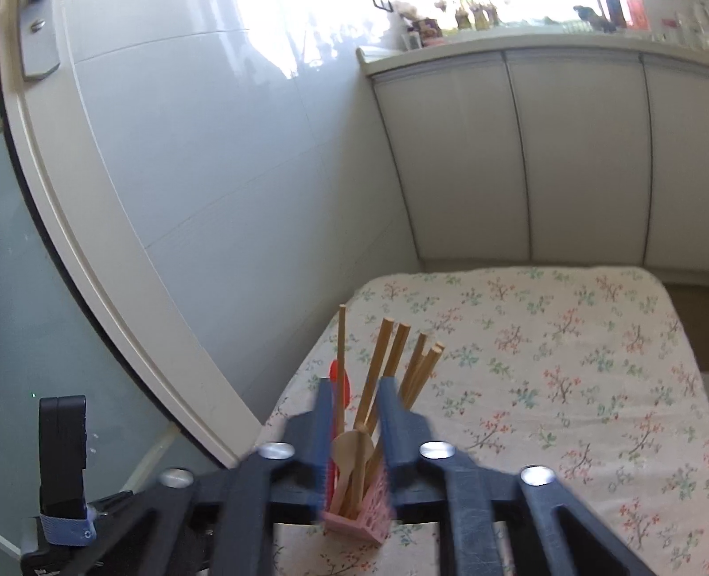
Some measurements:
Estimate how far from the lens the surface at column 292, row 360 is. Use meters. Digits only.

0.641

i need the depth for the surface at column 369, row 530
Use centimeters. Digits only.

22.9

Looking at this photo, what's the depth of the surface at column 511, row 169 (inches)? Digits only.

31.7

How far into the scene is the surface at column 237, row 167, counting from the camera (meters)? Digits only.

0.496

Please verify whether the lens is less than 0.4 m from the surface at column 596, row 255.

no

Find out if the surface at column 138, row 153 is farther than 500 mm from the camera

no

